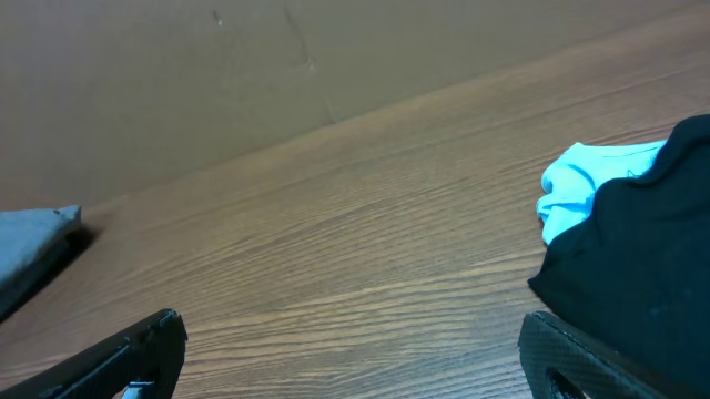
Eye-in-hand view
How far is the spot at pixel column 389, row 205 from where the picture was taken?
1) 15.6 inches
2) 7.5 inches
1
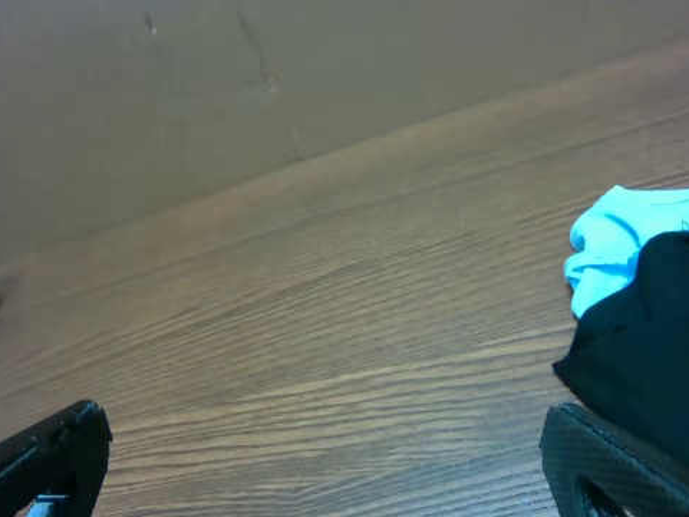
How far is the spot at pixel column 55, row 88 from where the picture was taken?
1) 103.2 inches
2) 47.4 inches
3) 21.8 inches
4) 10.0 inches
3
